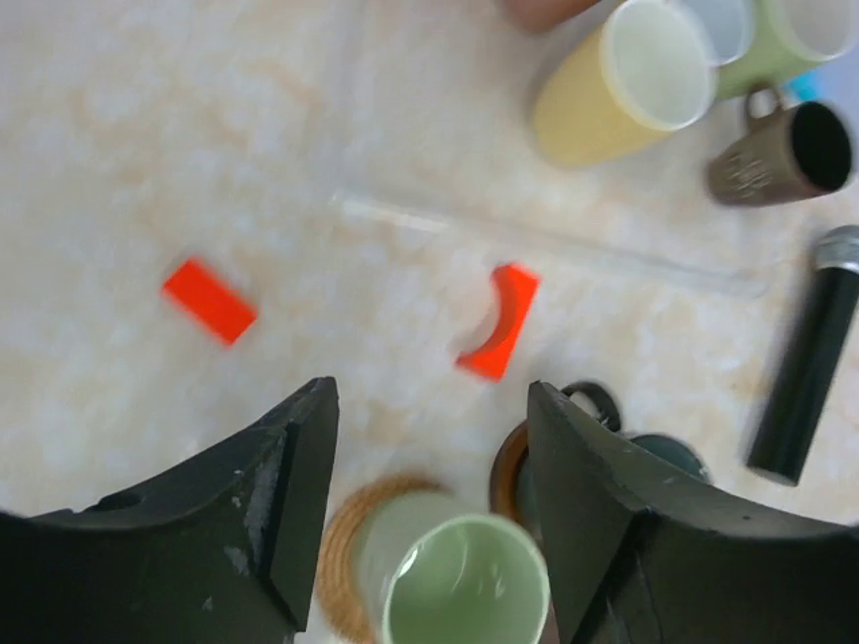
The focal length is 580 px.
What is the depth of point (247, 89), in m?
0.357
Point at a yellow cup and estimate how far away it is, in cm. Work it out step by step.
Position in the image: (601, 128)
Edge pixels: (580, 45), (668, 133)
Apparent span = √((668 − 580)² + (133 − 45)²) = 124 px
True span ≈ 7.6 cm
Distance from the camera = focal length × true span ÷ apparent span = 580 × 7.6 ÷ 124 = 35.5 cm
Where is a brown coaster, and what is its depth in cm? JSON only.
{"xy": [337, 593], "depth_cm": 34.5}
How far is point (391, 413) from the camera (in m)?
0.371
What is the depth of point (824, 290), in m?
0.483
